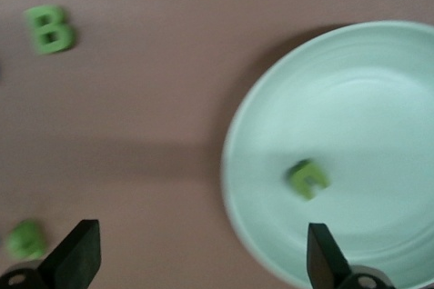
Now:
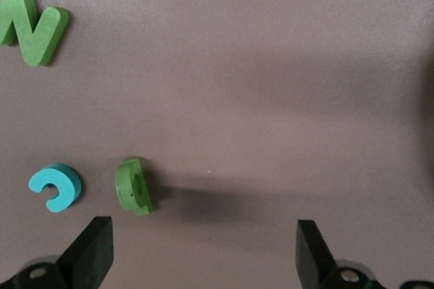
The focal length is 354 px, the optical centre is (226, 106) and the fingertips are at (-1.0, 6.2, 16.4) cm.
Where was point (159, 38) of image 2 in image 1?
[32, 142]
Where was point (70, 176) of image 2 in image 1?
out of view
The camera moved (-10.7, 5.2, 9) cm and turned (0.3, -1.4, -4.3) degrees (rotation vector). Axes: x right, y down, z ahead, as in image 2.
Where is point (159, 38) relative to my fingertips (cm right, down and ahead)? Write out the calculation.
Match in image 1: (32, 142)
Lens distortion: small
Without the rotation = (32, 142) rotated by (-0.3, 1.4, 4.3) degrees = (41, 129)
Disparity in x = 41 - 159 = -118 px
Pixels from centre = 41 - 226 = -185 px
Depth = (focal length × move right - pixels from centre × move ahead) / disparity = (354 × (-10.7) - (-185) × 9) / (-118) = (-3787.8 - (-1665)) / (-118) = -2122.8 / (-118) = 18.0 cm
Right of the camera = (x - centre x) × depth / focal length = (159 - 226) × 18.0 / 354 = -3.4 cm
Down from the camera = (y - centre y) × depth / focal length = (38 - 106) × 18.0 / 354 = -3.5 cm
From the fingertips = (right, down, depth) - fingertips = (-3.4, -3.5, 18.0) - (-1.0, 6.2, 16.4) = (-2.4, -9.7, 1.6) cm
Between the fingers? no
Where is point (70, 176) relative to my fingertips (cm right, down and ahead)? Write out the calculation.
Match in image 1: out of view, so can't triangulate
Estimated depth ≈ 18.8 cm
Right of the camera = (x - centre x) × depth / focal length = (70 - 226) × 18.8 / 354 = -8.3 cm
Down from the camera = (y - centre y) × depth / focal length = (176 - 106) × 18.8 / 354 = 3.7 cm
From the fingertips = (right, down, depth) - fingertips = (-8.3, 3.7, 18.8) - (-1.0, 6.2, 16.4) = (-7.3, -2.5, 2.4) cm
Between the fingers? no
